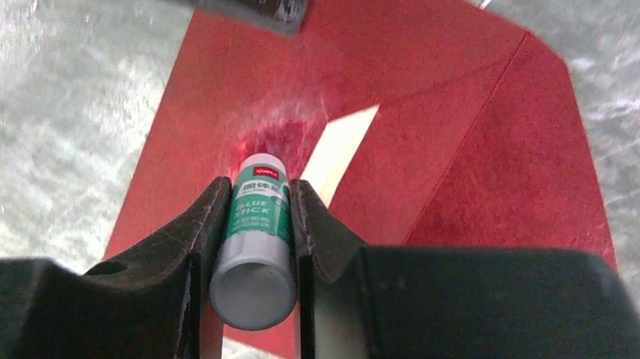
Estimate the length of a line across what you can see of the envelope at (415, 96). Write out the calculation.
Real span ≈ 14.9 cm
Edges: (165, 92), (574, 99)
Span in the image = √((574 - 165)² + (99 - 92)²) = 409 px
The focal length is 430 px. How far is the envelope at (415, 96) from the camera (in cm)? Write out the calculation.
Depth = focal length × real span / span in the image = 430 × 14.9 / 409 = 15.7 cm
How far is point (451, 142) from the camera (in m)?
0.16
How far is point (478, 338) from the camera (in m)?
0.03
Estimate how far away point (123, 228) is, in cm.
17.7
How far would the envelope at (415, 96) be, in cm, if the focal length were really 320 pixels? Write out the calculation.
Depth = focal length × real span / span in the image = 320 × 14.9 / 409 = 11.7 cm
